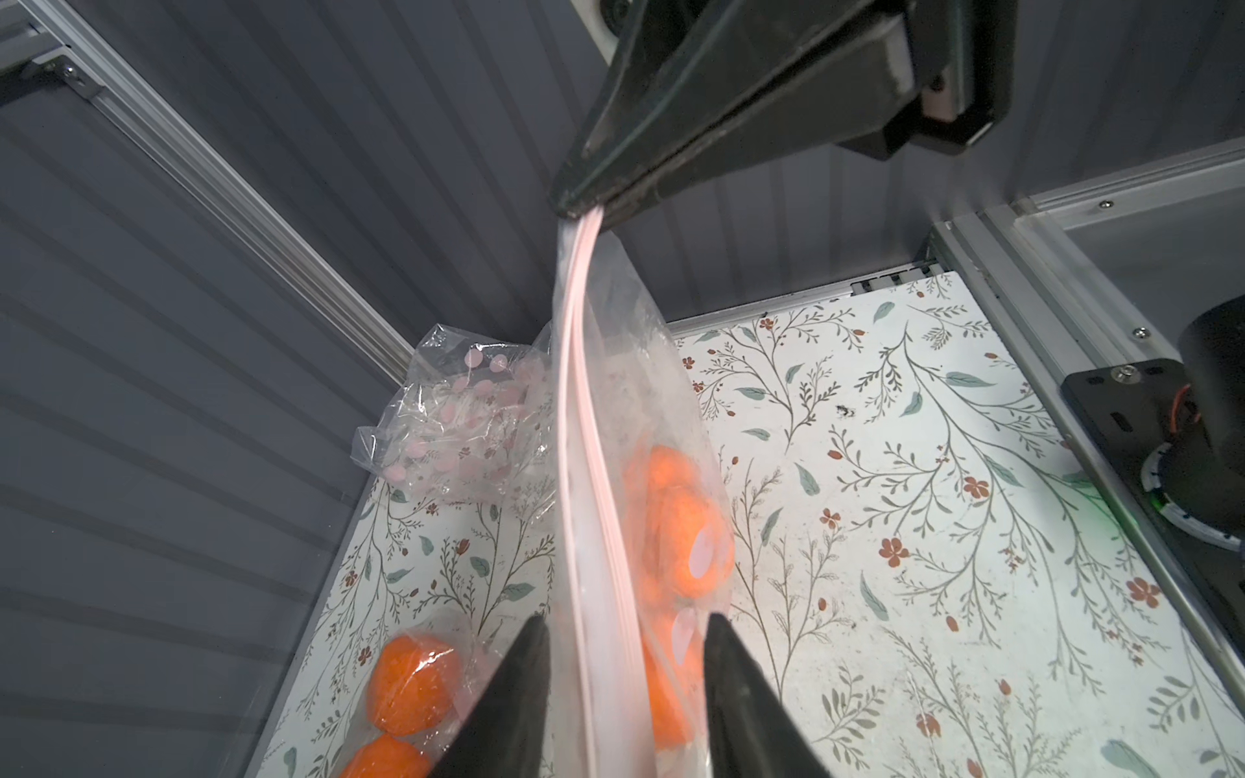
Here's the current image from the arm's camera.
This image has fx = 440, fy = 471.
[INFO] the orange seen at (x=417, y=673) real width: 6.5 centimetres
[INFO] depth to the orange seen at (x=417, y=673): 33.4 centimetres
